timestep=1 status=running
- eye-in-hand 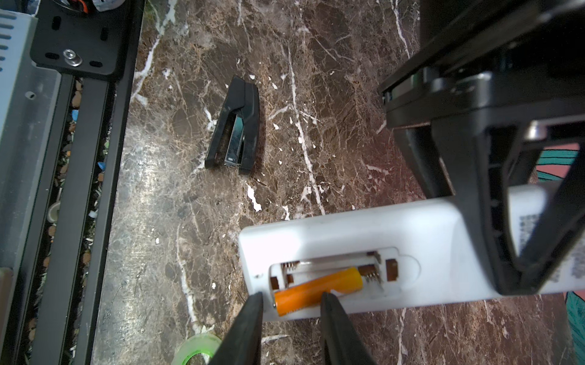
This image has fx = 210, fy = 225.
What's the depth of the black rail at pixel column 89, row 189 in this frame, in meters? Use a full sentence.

The black rail at pixel column 89, row 189 has a depth from the camera of 0.201 m.

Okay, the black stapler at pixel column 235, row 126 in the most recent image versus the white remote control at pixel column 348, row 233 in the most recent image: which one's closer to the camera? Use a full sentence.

When the black stapler at pixel column 235, row 126 in the most recent image and the white remote control at pixel column 348, row 233 in the most recent image are compared by distance to the camera, the closer is the white remote control.

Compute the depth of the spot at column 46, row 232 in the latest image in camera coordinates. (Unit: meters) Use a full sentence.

The distance between the camera and the spot at column 46, row 232 in the latest image comes out to 0.189 m.

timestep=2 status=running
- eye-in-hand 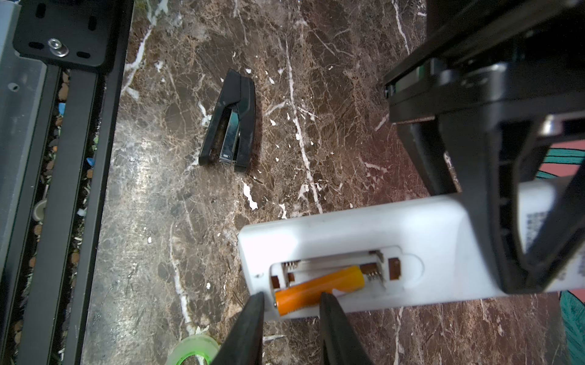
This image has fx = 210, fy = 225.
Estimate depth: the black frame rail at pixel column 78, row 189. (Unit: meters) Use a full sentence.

The camera sees the black frame rail at pixel column 78, row 189 at a depth of 0.193 m.

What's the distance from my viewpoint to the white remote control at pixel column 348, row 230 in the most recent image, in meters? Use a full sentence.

The camera sees the white remote control at pixel column 348, row 230 in the most recent image at a depth of 0.092 m.

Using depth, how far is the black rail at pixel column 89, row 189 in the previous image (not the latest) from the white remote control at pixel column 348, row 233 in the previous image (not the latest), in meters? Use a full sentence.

The distance of the black rail at pixel column 89, row 189 in the previous image (not the latest) from the white remote control at pixel column 348, row 233 in the previous image (not the latest) is about 0.249 m.

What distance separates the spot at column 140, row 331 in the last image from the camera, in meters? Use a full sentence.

The estimated depth of the spot at column 140, row 331 in the last image from the camera is 0.189 m.

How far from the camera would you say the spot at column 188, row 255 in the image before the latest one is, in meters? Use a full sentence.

Relative to the camera, the spot at column 188, row 255 in the image before the latest one sits at a depth of 0.215 m.

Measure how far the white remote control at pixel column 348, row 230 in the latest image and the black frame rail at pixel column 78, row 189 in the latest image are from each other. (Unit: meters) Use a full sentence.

The actual distance between the white remote control at pixel column 348, row 230 in the latest image and the black frame rail at pixel column 78, row 189 in the latest image is close to 0.247 m.

